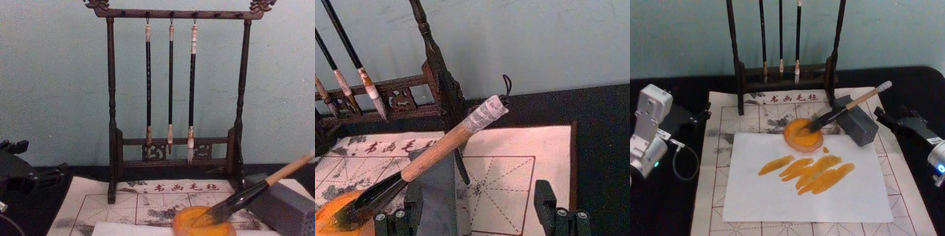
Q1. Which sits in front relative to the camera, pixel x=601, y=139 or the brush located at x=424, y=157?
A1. the brush located at x=424, y=157

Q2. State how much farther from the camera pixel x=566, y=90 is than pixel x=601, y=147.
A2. 0.111 metres

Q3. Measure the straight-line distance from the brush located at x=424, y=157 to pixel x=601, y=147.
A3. 0.195 metres

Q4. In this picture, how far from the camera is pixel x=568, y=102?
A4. 0.396 metres

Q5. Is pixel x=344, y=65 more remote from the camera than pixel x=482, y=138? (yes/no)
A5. yes

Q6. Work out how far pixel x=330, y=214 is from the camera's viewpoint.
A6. 0.321 metres

